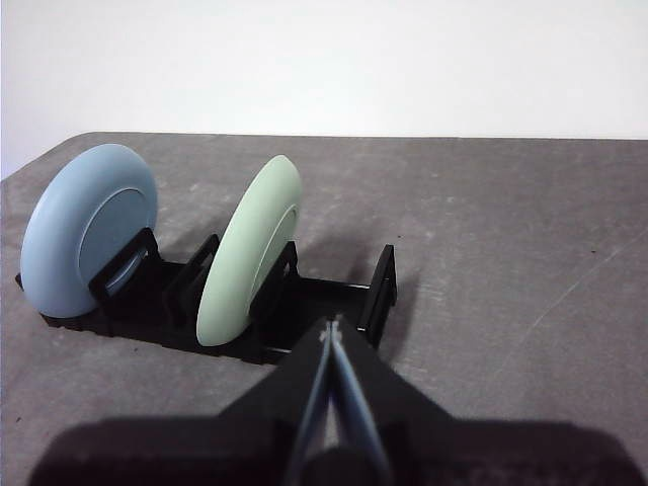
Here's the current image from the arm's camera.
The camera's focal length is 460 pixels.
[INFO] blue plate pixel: column 86, row 228
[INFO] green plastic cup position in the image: No green plastic cup visible.
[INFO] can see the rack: Yes.
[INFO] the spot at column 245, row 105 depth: 0.879 m.
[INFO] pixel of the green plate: column 248, row 249
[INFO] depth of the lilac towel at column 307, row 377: Lilac towel not found.
